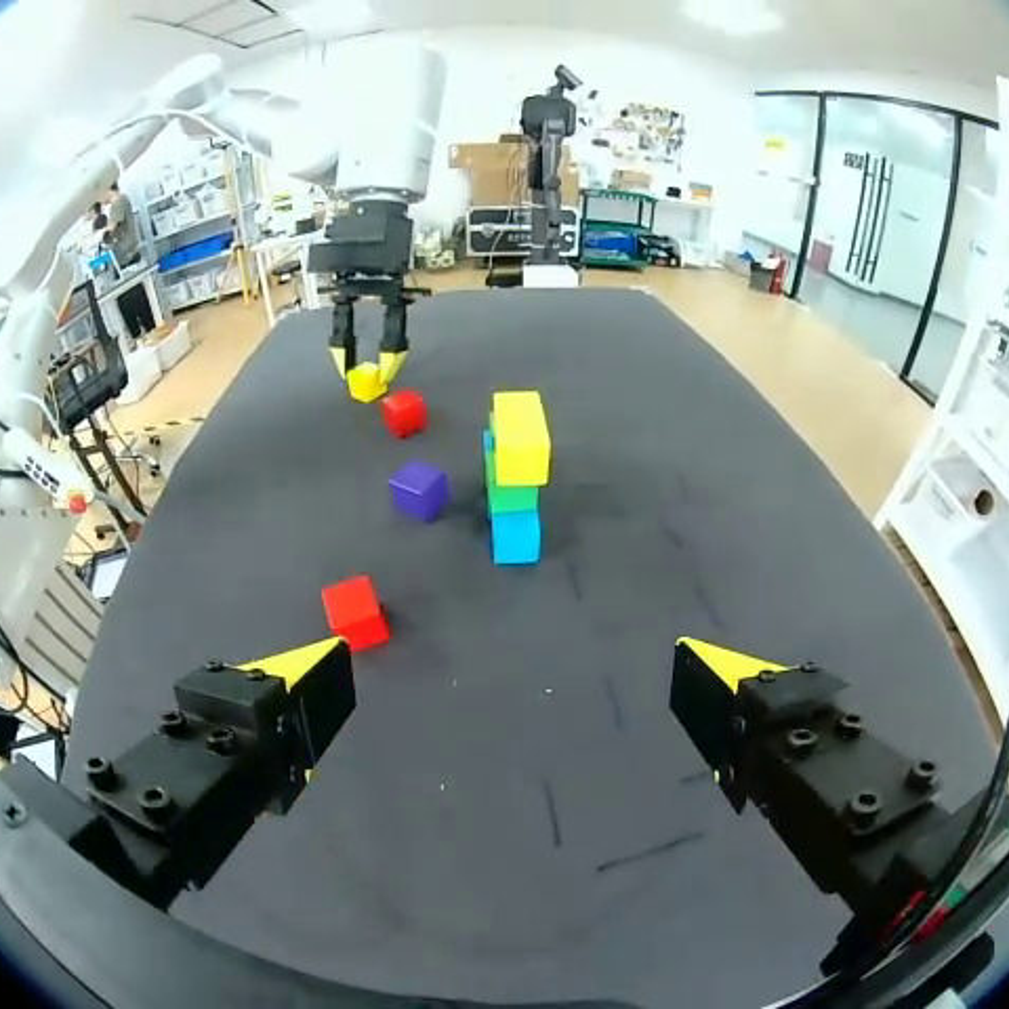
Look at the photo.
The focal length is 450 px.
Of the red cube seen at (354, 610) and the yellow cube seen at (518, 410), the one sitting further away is the yellow cube.
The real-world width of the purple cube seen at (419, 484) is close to 44 mm.
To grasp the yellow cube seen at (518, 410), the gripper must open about 31 mm.
